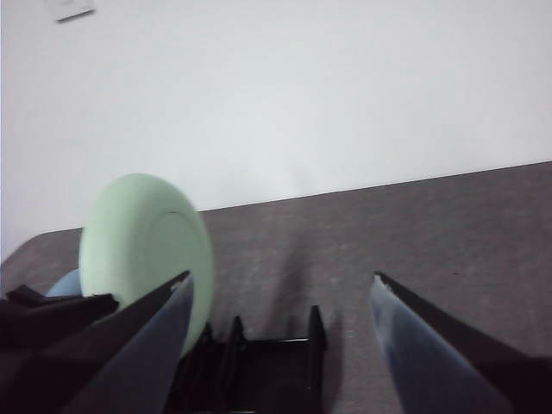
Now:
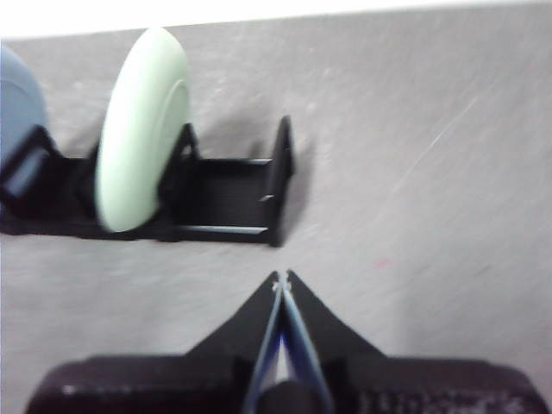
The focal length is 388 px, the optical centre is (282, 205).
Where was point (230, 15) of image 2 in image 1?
[260, 198]
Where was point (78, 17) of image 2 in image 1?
hidden
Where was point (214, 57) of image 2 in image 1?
[249, 237]
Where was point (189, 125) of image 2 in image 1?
[238, 317]
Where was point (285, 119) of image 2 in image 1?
[315, 309]
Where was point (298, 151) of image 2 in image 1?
[328, 326]
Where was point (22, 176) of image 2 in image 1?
hidden
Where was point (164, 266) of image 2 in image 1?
out of view
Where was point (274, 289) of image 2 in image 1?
on the gripper
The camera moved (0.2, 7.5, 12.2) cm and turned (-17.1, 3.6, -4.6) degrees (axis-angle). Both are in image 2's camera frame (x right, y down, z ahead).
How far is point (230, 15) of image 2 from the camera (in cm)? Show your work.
In image 1: (260, 198)
Lens distortion: small
With the camera's turn undone = (260, 198) rotated by (17.1, -3.6, 4.6) degrees = (239, 75)
Shift in y = 75 - 15 = 60 px
Pixels from centre = 75 - 205 = -130 px
Depth = (focal length · move down - pixels from centre · move ahead) / shift = (388 · 7.5 - (-130) · 12.2) / 60 = (2910 - (-1586)) / 60 = 4496 / 60 = 74.9 cm
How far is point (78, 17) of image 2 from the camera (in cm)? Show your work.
In image 1: hidden, so can't triangulate
Depth ≈ 79.5 cm
